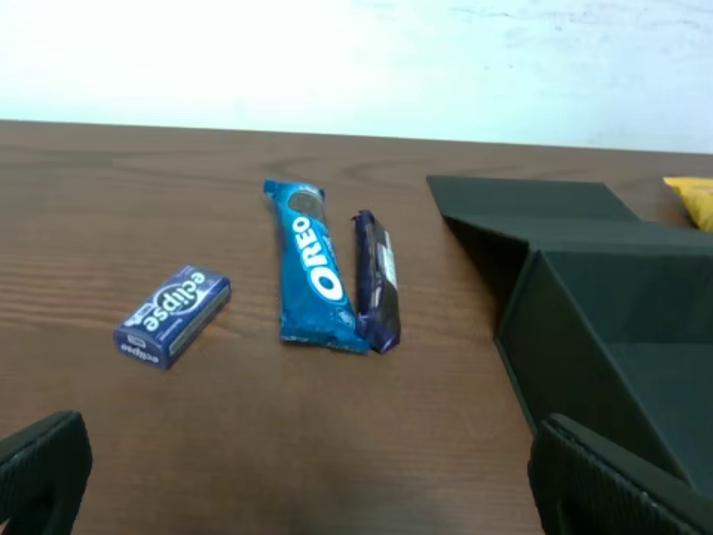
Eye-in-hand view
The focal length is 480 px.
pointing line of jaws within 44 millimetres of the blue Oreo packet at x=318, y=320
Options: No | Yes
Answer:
No
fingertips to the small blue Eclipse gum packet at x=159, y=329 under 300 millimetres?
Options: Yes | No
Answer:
Yes
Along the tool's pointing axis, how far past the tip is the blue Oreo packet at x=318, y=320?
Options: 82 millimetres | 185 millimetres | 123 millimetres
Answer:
185 millimetres
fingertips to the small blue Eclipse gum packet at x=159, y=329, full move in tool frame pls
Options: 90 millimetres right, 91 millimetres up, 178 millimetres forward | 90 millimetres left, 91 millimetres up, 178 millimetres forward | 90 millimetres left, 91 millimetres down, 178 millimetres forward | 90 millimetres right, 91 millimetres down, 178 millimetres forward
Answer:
90 millimetres left, 91 millimetres down, 178 millimetres forward
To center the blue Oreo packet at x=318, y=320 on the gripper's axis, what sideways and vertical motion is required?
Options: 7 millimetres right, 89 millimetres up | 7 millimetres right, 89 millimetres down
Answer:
7 millimetres right, 89 millimetres down
